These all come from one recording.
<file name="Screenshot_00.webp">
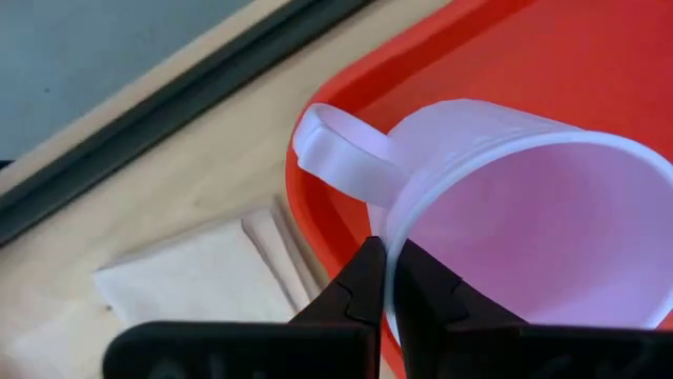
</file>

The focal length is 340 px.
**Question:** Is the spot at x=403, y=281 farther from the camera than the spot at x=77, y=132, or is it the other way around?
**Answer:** The spot at x=77, y=132.

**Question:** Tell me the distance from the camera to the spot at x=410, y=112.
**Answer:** Roughly 208 mm from the viewpoint.

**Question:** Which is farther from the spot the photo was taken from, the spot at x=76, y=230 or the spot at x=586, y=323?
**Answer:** The more distant is the spot at x=76, y=230.

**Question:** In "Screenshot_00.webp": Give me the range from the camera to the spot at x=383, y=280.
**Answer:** About 78 mm.

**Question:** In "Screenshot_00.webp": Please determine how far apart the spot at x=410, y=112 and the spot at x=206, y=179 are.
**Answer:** Around 133 mm, point to point.

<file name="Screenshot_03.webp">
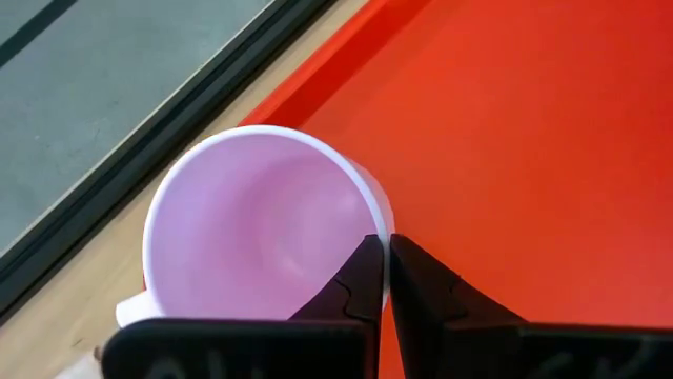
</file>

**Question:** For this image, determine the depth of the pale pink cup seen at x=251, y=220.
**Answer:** Maybe 146 mm.

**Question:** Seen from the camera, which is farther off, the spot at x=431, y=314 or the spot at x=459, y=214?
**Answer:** The spot at x=459, y=214 is deeper.

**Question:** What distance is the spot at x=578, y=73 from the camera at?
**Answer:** 232 mm from the camera.

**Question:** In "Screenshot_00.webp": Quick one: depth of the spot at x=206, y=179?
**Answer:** Depth: 212 mm.

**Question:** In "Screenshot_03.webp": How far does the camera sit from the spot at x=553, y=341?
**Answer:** Maybe 34 mm.

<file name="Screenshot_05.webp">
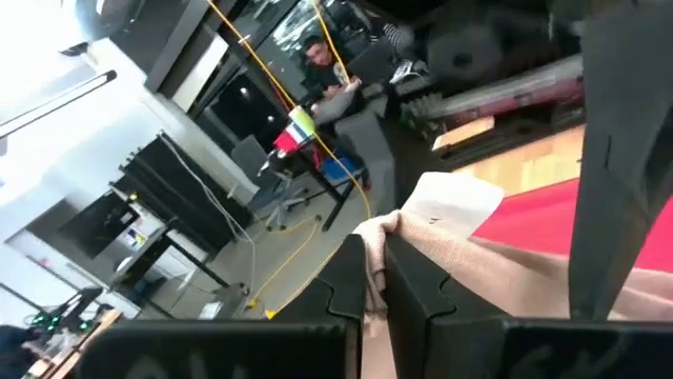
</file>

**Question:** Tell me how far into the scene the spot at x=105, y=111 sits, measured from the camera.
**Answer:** Approximately 4095 mm.

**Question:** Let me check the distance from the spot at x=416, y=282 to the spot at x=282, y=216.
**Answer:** It's about 4471 mm.

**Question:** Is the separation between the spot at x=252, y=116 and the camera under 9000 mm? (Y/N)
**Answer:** Y

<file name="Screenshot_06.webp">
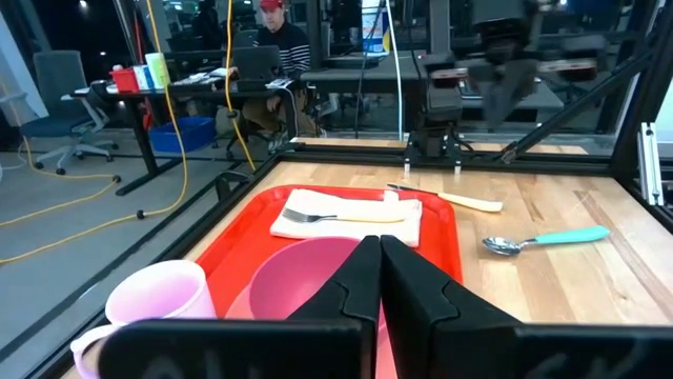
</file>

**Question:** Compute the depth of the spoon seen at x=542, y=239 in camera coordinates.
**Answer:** 496 mm from the camera.

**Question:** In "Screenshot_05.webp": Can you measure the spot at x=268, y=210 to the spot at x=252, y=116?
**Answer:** roughly 1271 mm

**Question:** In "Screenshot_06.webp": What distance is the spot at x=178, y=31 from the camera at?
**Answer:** I'd say 3620 mm.

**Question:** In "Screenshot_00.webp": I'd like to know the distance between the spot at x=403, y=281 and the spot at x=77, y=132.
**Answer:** It's about 221 mm.

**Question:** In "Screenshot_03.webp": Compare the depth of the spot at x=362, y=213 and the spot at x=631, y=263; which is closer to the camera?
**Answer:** The spot at x=362, y=213, by the look of it.

